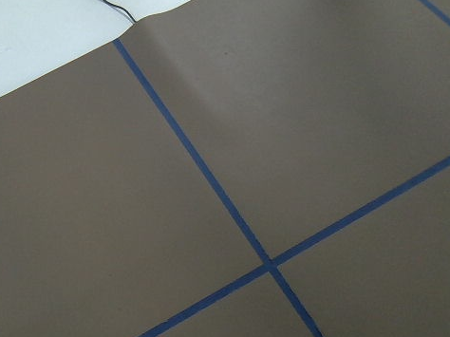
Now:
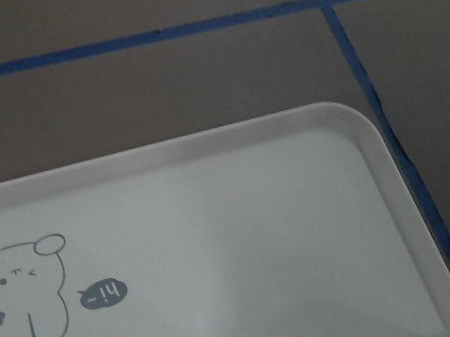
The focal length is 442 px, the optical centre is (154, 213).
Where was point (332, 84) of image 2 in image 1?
[289, 333]
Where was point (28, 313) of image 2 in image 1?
out of view
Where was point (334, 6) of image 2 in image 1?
[279, 267]
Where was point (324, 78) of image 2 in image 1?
[283, 330]
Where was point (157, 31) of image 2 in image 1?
[164, 322]
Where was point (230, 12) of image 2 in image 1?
[209, 292]
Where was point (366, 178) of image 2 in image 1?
out of view
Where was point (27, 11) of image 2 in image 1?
[77, 328]
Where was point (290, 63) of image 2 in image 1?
[258, 323]
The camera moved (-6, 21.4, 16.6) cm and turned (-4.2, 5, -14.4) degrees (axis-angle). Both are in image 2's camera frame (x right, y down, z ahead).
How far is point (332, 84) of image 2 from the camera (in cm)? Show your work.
In image 1: (289, 333)
Lens distortion: small
Without the rotation = (289, 333) rotated by (4.2, -5, 14.4) degrees = (218, 321)
Shift in y = 321 - 84 = 237 px
Pixels from centre = 321 - 213 = 108 px
Depth = (focal length × move down - pixels from centre × move ahead) / shift = (442 × 21.4 - 108 × 16.6) / 237 = (9458.8 - 1792.8) / 237 = 7666 / 237 = 32.3 cm
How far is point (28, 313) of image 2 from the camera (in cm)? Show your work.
In image 1: out of view, so can't triangulate
Depth by eye ≈ 25.9 cm
